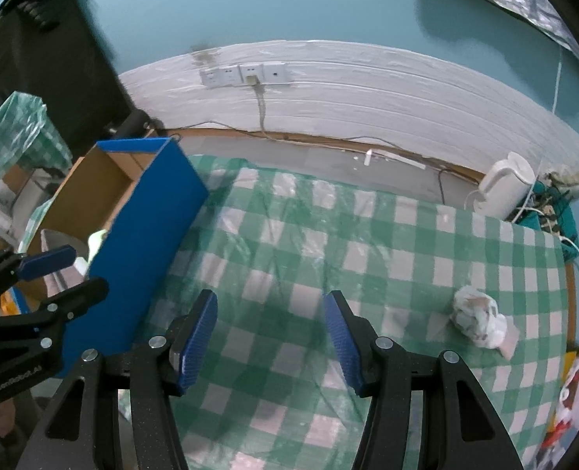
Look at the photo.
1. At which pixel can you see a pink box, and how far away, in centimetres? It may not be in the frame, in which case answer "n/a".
n/a
